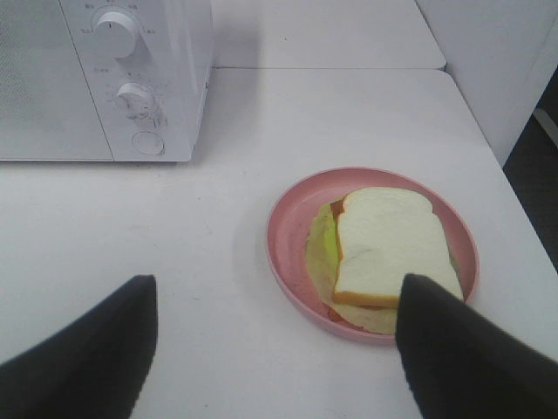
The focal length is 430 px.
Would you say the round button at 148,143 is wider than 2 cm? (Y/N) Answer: Y
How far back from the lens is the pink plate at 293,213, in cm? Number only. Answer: 48.2
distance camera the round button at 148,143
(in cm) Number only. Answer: 50.9
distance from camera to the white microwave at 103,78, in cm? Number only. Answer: 44.5
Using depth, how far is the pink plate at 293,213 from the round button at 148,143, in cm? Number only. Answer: 18.8
